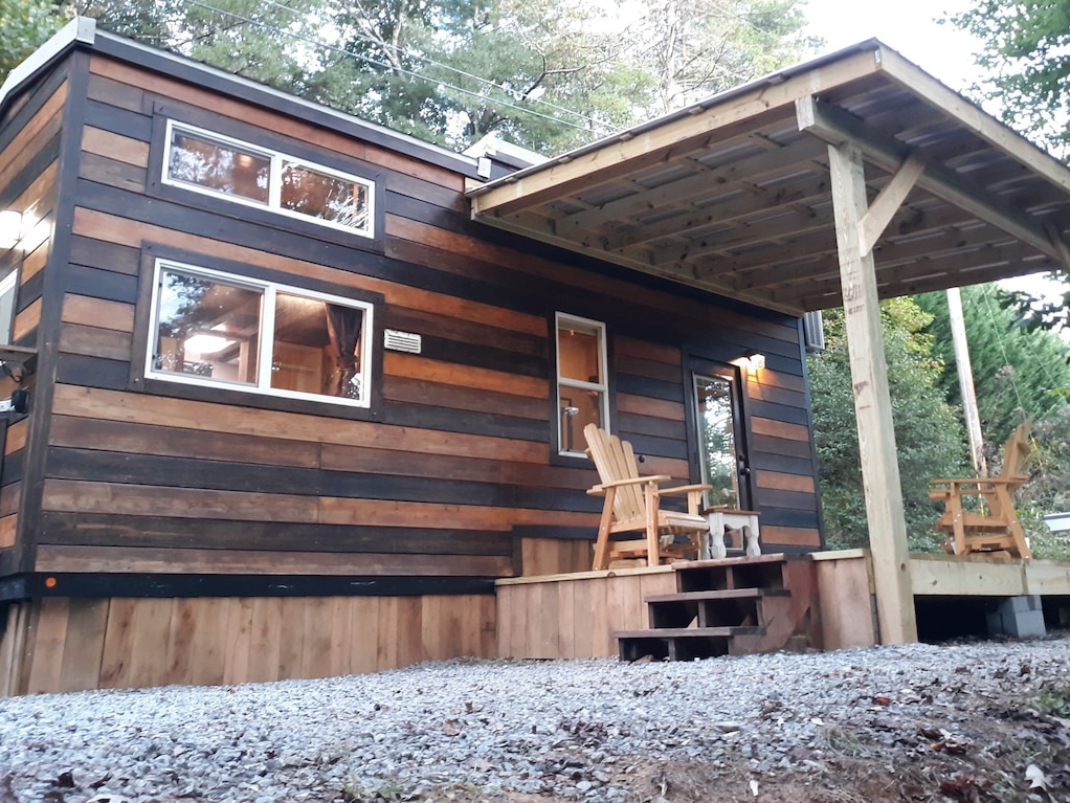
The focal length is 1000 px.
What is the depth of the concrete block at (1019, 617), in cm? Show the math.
Edge pixels: (986, 617), (1044, 617)
Actual span ≈ 33.8 cm
Apparent span = 1044 - 986 = 58 px
Distance from the camera = focal length × actual span / apparent span = 1000 × 33.8 / 58 = 582.8 cm
